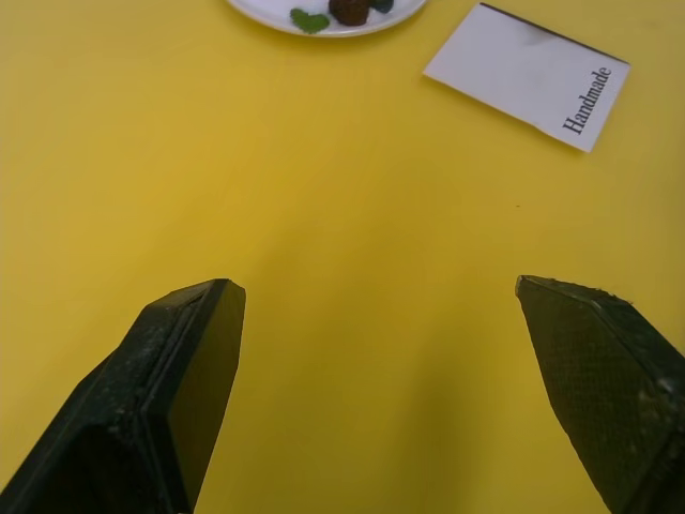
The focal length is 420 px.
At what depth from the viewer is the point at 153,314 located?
0.07 metres

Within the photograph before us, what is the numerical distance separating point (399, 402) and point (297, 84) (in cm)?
15.0

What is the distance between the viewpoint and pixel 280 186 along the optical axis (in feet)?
0.58

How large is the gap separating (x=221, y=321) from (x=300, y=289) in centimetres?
7.4

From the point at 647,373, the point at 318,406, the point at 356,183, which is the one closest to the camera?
the point at 647,373

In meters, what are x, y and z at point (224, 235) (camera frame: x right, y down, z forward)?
(-0.045, -0.008, 0.166)

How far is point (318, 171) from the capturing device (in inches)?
7.13

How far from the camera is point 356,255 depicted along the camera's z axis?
0.16 metres

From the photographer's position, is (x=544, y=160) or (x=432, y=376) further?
(x=544, y=160)

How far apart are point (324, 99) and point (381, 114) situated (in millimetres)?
28

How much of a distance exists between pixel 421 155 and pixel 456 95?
42mm

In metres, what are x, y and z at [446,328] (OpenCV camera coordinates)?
(0.037, 0.025, 0.147)

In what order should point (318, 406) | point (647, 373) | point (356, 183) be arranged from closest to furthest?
point (647, 373)
point (318, 406)
point (356, 183)

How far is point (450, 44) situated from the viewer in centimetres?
21.4

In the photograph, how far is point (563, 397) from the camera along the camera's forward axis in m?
0.08

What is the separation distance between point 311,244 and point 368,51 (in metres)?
0.11

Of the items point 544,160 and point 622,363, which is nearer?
point 622,363

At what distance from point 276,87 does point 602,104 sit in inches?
6.08

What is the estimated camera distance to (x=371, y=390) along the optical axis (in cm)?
13.6

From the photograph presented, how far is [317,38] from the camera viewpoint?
0.694ft

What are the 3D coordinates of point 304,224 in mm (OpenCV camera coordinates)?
(-14, -12, 170)

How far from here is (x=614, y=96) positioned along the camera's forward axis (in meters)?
0.20

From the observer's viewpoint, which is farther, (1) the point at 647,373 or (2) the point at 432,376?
(2) the point at 432,376
